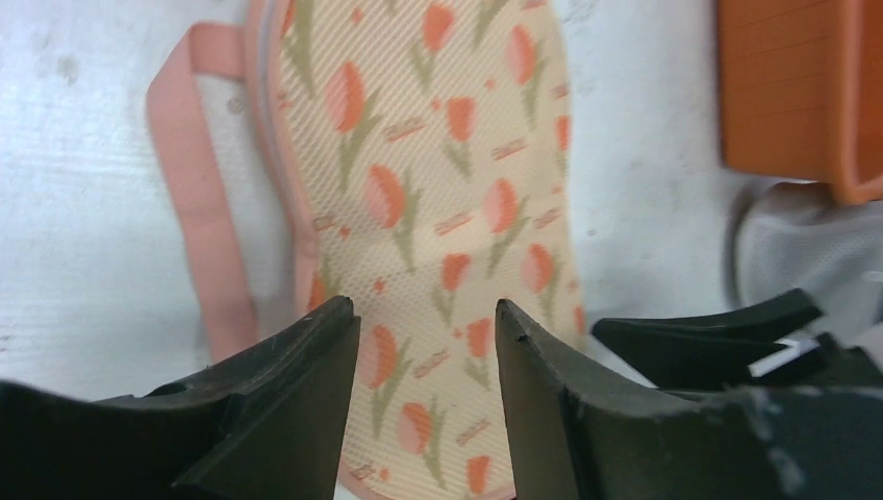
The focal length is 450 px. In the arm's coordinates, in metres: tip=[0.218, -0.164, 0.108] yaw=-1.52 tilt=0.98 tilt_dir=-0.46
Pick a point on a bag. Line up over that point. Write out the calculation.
Bag: pixel (409, 93)
Going straight down, the gripper lands at: (341, 283)
Gap right in the image ≈ 0.029 m
Gap up in the image ≈ 0.087 m
Image right, in the arm's axes = (cos(yaw), sin(yaw)) = (cos(-1.52), sin(-1.52)) = (0.051, -0.999)
Image up, in the arm's axes = (-sin(yaw), cos(yaw)) = (0.999, 0.051)
Move = gap right × image right + gap up × image up = 0.029 × (0.051, -0.999) + 0.087 × (0.999, 0.051) = (0.088, -0.025) m
New position = tip + move = (0.218, -0.164) + (0.088, -0.025) = (0.306, -0.189) m
Distance to move = √(0.088² + (-0.025)²) = 0.091 m
Lined up before moving (within 0.02 m)? 0.091 ≥ 0.02, so no
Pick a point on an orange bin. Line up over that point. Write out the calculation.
Orange bin: pixel (801, 46)
Going straight down, the gripper lands at: (341, 283)
Gap right in the image ≈ 0.361 m
Gap up in the image ≈ 0.169 m
Image right, in the arm's axes = (cos(yaw), sin(yaw)) = (cos(-1.52), sin(-1.52)) = (0.051, -0.999)
Image up, in the arm's axes = (-sin(yaw), cos(yaw)) = (0.999, 0.051)
Move = gap right × image right + gap up × image up = 0.361 × (0.051, -0.999) + 0.169 × (0.999, 0.051) = (0.187, -0.352) m
New position = tip + move = (0.218, -0.164) + (0.187, -0.352) = (0.405, -0.516) m
Distance to move = √(0.187² + (-0.352)²) = 0.399 m
Lined up before moving (within 0.02 m)? 0.399 ≥ 0.02, so no
